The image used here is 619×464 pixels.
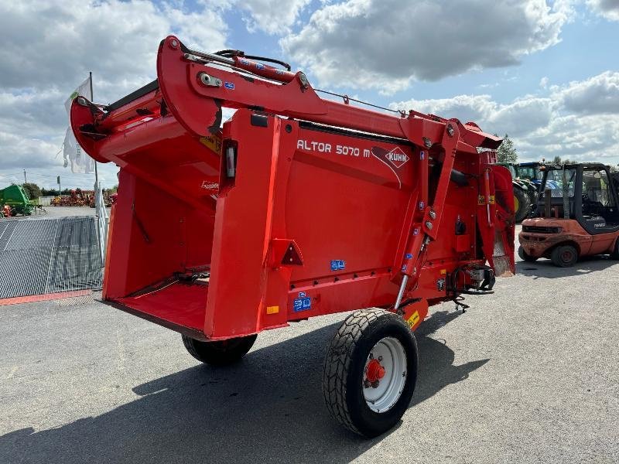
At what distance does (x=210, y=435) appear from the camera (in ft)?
11.3

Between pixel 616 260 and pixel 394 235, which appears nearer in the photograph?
pixel 394 235

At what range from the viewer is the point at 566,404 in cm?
372

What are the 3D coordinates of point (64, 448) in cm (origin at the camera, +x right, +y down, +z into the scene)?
(-182, 162, 333)

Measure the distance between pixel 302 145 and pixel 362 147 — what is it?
66 cm

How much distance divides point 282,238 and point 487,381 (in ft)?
8.34

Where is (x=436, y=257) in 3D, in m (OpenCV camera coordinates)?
(1.37, 0.27, 4.84)

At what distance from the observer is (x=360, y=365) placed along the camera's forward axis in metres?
3.17

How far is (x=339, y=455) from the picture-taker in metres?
3.10

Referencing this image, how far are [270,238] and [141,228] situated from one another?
72.9 inches

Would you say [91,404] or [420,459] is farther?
[91,404]

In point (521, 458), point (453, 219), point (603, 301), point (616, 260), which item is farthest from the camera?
point (616, 260)

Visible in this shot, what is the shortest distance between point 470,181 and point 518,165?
13.2 metres

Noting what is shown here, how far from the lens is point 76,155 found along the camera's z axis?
9.17 meters

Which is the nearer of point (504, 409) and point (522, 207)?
point (504, 409)

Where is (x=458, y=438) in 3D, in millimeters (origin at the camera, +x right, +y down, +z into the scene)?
(1088, 1507, 3268)

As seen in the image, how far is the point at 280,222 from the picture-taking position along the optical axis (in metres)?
3.19

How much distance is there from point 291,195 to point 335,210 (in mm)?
488

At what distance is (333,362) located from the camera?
3180 mm

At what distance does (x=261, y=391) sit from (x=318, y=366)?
790 millimetres

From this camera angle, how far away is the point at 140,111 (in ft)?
11.5

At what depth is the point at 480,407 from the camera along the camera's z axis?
3734 millimetres

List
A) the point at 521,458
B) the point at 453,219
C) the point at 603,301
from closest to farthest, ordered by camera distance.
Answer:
the point at 521,458
the point at 453,219
the point at 603,301
